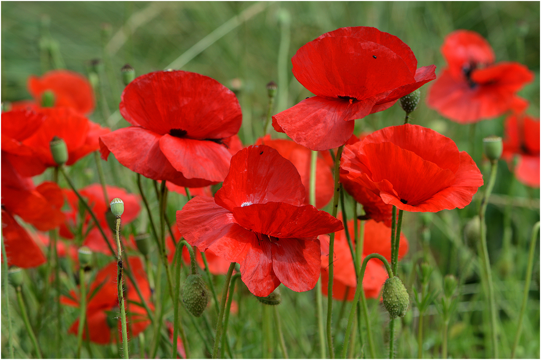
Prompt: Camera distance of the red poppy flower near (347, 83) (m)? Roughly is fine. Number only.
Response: 0.33

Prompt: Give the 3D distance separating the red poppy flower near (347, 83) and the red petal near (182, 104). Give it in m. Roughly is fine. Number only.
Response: 0.08

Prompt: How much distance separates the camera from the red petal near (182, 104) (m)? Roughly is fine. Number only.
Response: 0.36

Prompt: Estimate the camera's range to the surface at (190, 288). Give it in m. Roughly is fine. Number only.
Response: 0.35

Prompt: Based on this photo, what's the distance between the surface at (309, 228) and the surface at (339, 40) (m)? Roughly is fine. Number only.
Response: 0.08

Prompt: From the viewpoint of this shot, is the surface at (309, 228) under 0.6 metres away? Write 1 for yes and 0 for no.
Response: 1

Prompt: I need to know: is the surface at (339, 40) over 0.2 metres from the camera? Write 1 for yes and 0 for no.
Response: 1

